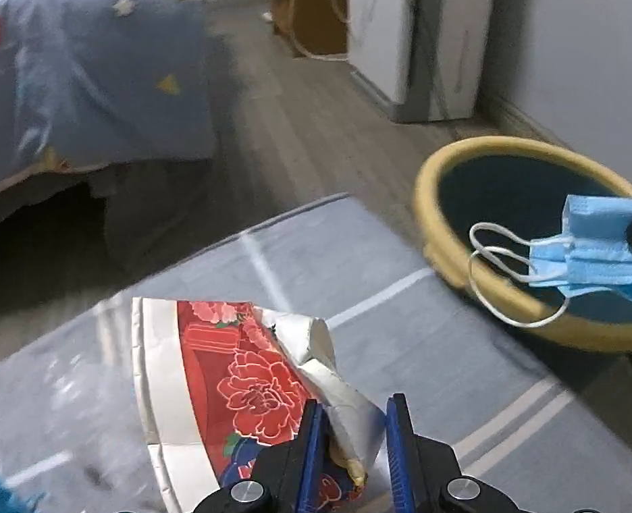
Tell me the distance from the viewpoint to the spot at pixel [599, 387]. Report lengths in inches. Digits only.

17.9

distance camera the spot at pixel [123, 138]
Report lengths in inches. Digits only.

20.9

Check whether the distance from the camera to the paper cup located at [235, 377] exceeds 3 inches. Return a boolean.

True

How far does the camera sit from the spot at pixel [280, 394], in inches? Digits only.

4.7

I need to know if the spot at pixel [618, 429] is closer than 10 inches to the camera. Return a boolean.

False

